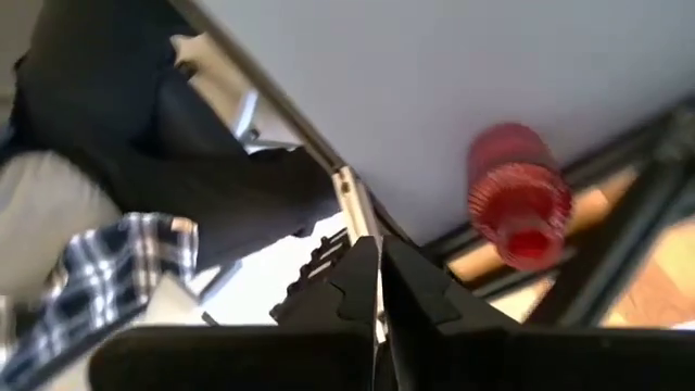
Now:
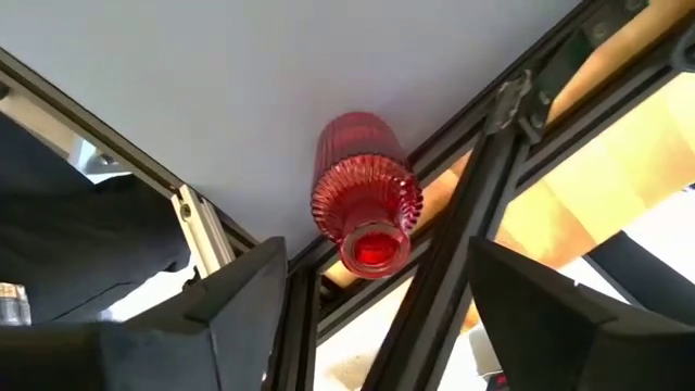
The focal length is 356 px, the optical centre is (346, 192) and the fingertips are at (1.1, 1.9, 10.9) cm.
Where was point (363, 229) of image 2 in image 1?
[519, 226]
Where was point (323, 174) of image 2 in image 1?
[481, 174]
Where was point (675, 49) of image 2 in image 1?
out of view
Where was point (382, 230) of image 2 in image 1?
[538, 229]
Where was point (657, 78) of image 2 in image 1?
out of view
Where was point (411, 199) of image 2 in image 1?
[562, 207]
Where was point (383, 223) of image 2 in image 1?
[540, 223]
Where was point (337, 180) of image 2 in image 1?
[496, 182]
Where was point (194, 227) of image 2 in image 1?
[351, 202]
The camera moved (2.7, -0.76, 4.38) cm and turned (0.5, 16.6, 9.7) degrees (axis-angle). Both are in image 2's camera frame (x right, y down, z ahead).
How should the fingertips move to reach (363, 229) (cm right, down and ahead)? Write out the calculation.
In image 1: (519, 226)
Lens distortion: small
Without the rotation = (519, 226) rotated by (-0.5, -16.6, -9.7) degrees = (408, 207)
Parallax in x = 408 - 363 = 45 px
Pixels from centre = 408 - 346 = 62 px
Depth = (focal length * move right - pixels from centre * move ahead) / parallax = (356 * 2.7 - 62 * 4.38) / 45 = (961.2 - 271.56) / 45 = 689.64 / 45 = 15.3 cm
Right of the camera = (x - centre x) * depth / focal length = (363 - 346) * 15.3 / 356 = 0.7 cm
Down from the camera = (y - centre y) * depth / focal length = (229 - 192) * 15.3 / 356 = 1.6 cm
Offset = (right, down, depth) - fingertips = (0.7, 1.6, 15.3) - (1.1, 1.9, 10.9) = (-0.4, -0.3, 4.4) cm
If I closed now, would that point be between the fingertips? no
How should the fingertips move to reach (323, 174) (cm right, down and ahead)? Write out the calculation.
In image 1: (481, 174)
Lens distortion: small
Without the rotation = (481, 174) rotated by (-0.5, -16.6, -9.7) degrees = (368, 165)
Parallax in x = 368 - 323 = 45 px
Pixels from centre = 368 - 346 = 22 px
Depth = (focal length * move right - pixels from centre * move ahead) / parallax = (356 * 2.7 - 22 * 4.38) / 45 = (961.2 - 96.36) / 45 = 864.84 / 45 = 19.2 cm
Right of the camera = (x - centre x) * depth / focal length = (323 - 346) * 19.2 / 356 = -1.2 cm
Down from the camera = (y - centre y) * depth / focal length = (174 - 192) * 19.2 / 356 = -1.0 cm
Offset = (right, down, depth) - fingertips = (-1.2, -1.0, 19.2) - (1.1, 1.9, 10.9) = (-2.3, -2.9, 8.3) cm
If I closed now, would that point be between the fingertips? no
